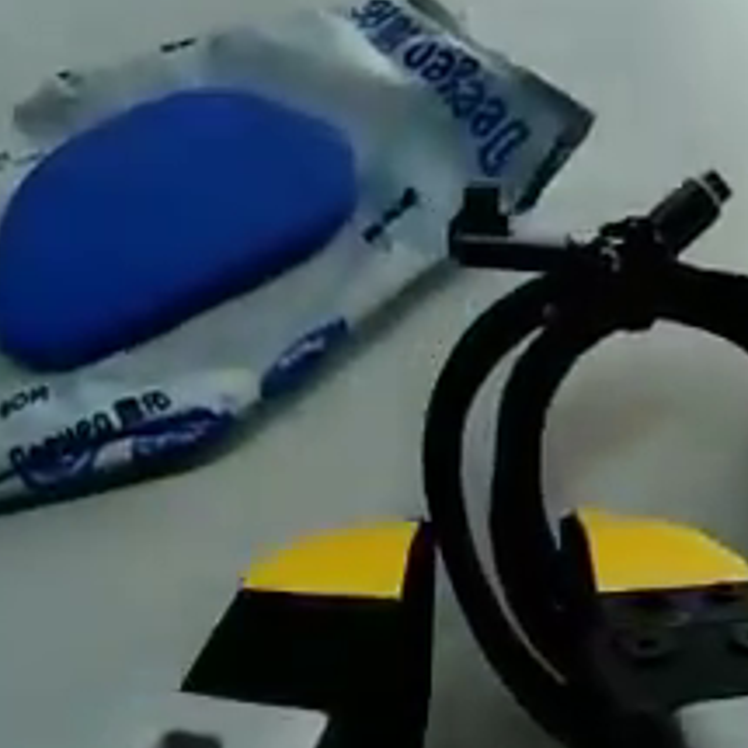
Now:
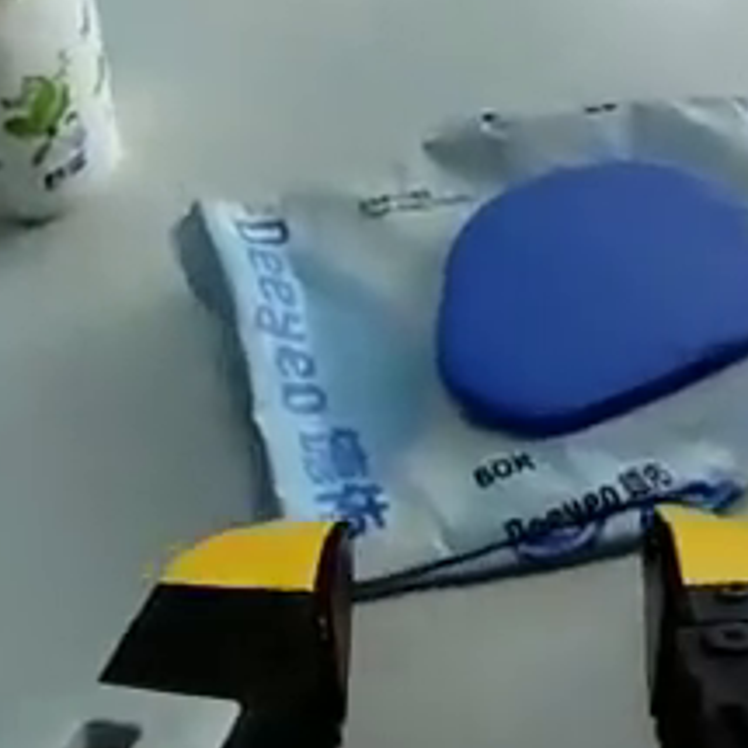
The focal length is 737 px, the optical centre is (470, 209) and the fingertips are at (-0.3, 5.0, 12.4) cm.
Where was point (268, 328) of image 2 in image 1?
out of view
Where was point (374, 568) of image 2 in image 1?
out of view
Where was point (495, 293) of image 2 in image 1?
[40, 239]
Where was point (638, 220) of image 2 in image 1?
[193, 148]
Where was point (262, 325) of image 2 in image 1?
out of view
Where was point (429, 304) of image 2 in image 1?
out of view
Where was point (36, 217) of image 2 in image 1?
out of view
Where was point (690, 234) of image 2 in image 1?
[246, 153]
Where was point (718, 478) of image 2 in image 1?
[225, 404]
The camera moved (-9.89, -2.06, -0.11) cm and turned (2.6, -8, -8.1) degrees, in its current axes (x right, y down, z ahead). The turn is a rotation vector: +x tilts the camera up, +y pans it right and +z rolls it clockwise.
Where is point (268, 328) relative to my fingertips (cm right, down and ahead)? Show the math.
In image 1: out of view, so can't triangulate
Depth ≈ 17.1 cm
Right of the camera ≈ -4.9 cm
Down from the camera ≈ 2.9 cm
Offset = (right, down, depth) − fingertips = (-4.9, 2.9, 17.1) − (-0.3, 5.0, 12.4) = (-4.6, -2.1, 4.7) cm
If I closed now, would that point be between the fingertips? no
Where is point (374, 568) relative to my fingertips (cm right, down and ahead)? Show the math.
In image 1: out of view, so can't triangulate
Depth ≈ 14.3 cm
Right of the camera ≈ -2.1 cm
Down from the camera ≈ 7.7 cm
Offset = (right, down, depth) − fingertips = (-2.1, 7.7, 14.3) − (-0.3, 5.0, 12.4) = (-1.8, 2.7, 1.9) cm
If I closed now, would that point be between the fingertips? no
